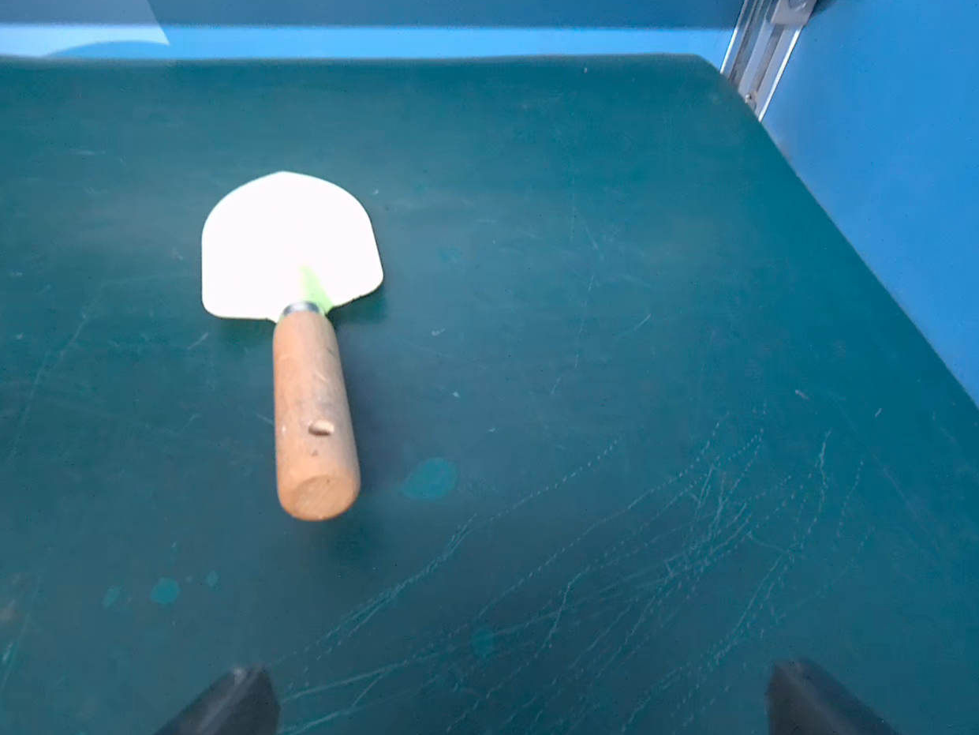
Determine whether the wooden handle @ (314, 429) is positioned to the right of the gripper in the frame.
No
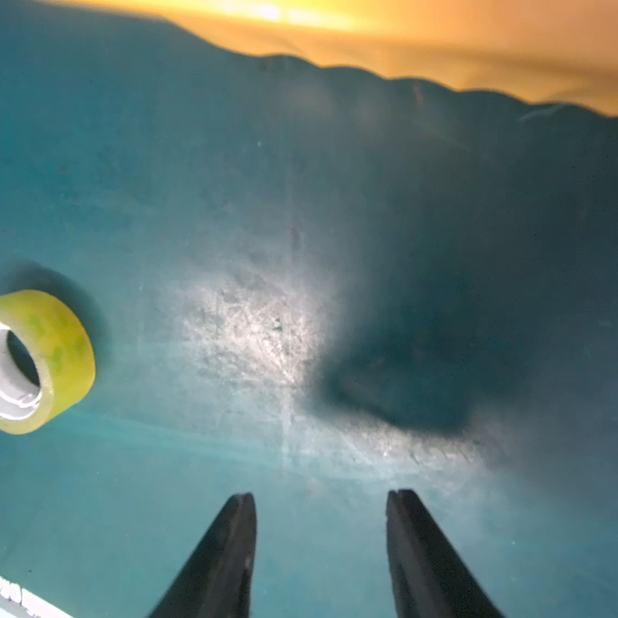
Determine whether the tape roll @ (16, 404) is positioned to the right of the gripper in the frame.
No
